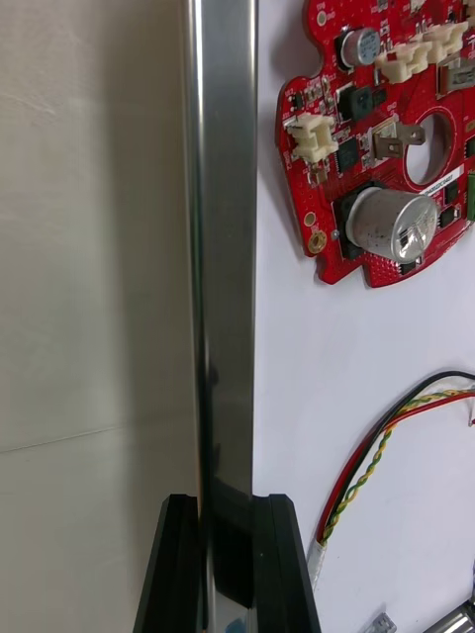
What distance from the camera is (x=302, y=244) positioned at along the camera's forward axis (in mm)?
135

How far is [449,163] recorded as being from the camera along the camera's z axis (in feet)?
0.477

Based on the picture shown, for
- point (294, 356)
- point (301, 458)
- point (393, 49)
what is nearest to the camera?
point (393, 49)

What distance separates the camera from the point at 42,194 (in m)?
0.102

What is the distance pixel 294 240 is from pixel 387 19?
0.234 ft

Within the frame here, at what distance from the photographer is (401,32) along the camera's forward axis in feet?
0.395

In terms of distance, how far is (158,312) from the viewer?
0.399ft

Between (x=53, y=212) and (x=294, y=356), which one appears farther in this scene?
(x=294, y=356)

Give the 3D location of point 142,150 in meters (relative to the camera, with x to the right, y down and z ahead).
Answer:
(-0.024, -0.045, 0.107)

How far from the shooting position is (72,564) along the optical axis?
0.140 m

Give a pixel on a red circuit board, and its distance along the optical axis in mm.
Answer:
(386, 148), 129 mm

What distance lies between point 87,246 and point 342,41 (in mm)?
96

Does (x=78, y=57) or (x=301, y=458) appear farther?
(x=301, y=458)

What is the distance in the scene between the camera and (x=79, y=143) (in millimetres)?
101

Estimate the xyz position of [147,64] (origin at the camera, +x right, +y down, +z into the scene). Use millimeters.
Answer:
(-21, -66, 101)

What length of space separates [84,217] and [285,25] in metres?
0.080

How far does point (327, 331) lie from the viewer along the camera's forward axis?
154mm

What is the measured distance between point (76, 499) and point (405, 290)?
0.150 m
